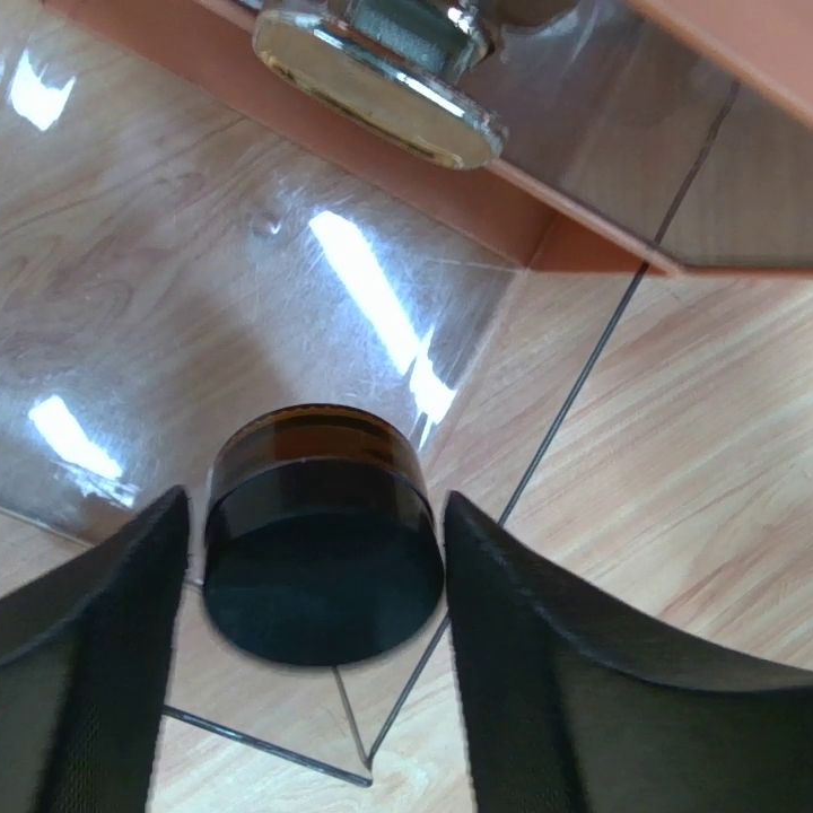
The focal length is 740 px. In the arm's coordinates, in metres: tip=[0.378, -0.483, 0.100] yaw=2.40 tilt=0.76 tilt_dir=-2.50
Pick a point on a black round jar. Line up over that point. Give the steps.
Black round jar: pixel (320, 568)
Going straight down, the gripper lands at: (315, 507)
Gap right in the picture ≈ -0.003 m
Gap up in the picture ≈ -0.006 m
Picture right, in the arm's axes = (cos(yaw), sin(yaw)) = (cos(2.40), sin(2.40)) = (-0.737, 0.675)
Picture up, in the arm's axes = (-sin(yaw), cos(yaw)) = (-0.675, -0.737)
Move = gap right × picture right + gap up × picture up = -0.003 × (-0.737, 0.675) + (-0.006) × (-0.675, -0.737) = (0.006, 0.002) m
Target = tip + move = (0.378, -0.483) + (0.006, 0.002) = (0.384, -0.481) m
Distance to move = √(0.006² + 0.002²) = 0.006 m
Lined up before moving (within 0.02 m)? 0.006 < 0.02, so yes
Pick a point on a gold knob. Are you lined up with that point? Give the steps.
Gold knob: pixel (377, 69)
Going straight down, the gripper lands at: (315, 507)
Gap right in the picture ≈ 0.000 m
Gap up in the picture ≈ 0.071 m
Picture right, in the arm's axes = (cos(yaw), sin(yaw)) = (cos(2.40), sin(2.40)) = (-0.737, 0.675)
Picture up, in the arm's axes = (-sin(yaw), cos(yaw)) = (-0.675, -0.737)
Move = gap right × picture right + gap up × picture up = 0.000 × (-0.737, 0.675) + 0.071 × (-0.675, -0.737) = (-0.048, -0.052) m
Target = tip + move = (0.378, -0.483) + (-0.048, -0.052) = (0.330, -0.535) m
Distance to move = √((-0.048)² + (-0.052)²) = 0.071 m
Lined up (within 0.02 m)? 0.071 ≥ 0.02, so no
